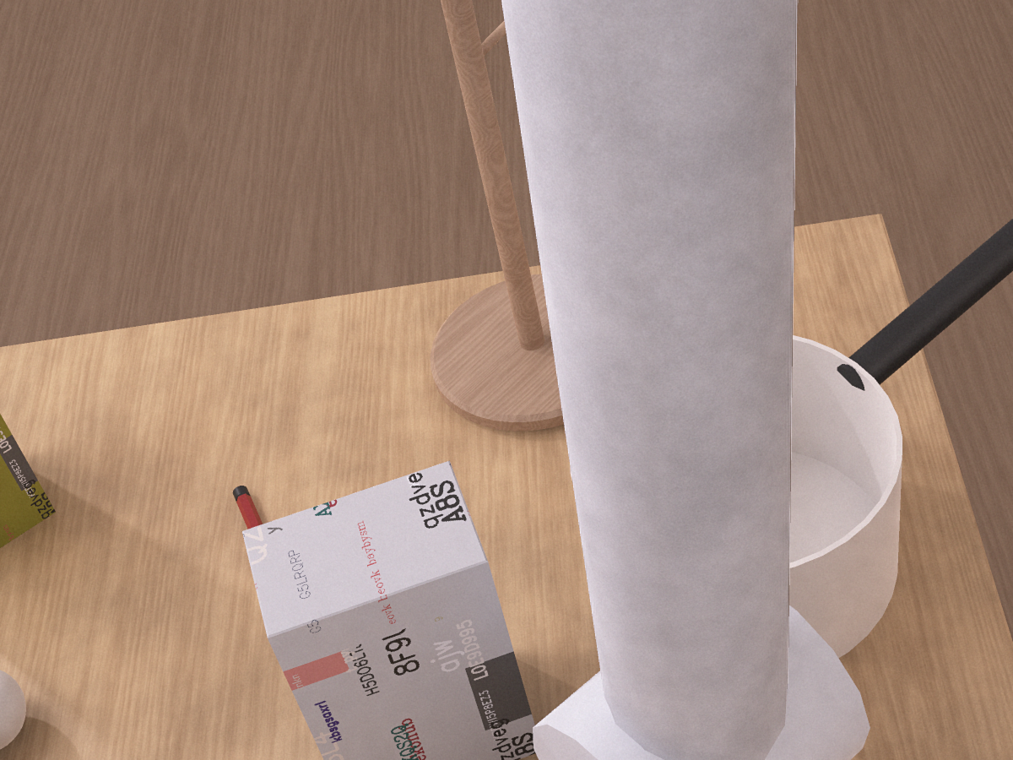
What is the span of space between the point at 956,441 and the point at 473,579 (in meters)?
1.149

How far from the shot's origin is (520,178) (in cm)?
222.7

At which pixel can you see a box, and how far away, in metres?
[392,625], 0.748 metres

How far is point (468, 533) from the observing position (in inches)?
29.57

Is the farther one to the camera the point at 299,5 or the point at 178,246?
the point at 299,5

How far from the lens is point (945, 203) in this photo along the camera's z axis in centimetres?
204.7

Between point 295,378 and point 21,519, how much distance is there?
0.193 m

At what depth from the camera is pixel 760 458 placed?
53.4 centimetres

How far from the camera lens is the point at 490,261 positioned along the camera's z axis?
211.8cm

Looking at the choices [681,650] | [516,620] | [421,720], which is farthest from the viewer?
[516,620]

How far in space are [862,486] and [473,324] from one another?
278 millimetres

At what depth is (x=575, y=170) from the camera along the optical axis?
0.440 metres

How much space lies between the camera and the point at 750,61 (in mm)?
414

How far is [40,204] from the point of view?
2374 millimetres

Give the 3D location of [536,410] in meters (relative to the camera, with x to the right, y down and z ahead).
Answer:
(0.018, 0.019, 1.001)

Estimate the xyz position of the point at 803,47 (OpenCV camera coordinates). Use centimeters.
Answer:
(41.9, -46.9, 232.6)

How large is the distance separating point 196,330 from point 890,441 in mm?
499

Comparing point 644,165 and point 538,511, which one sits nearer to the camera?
point 644,165
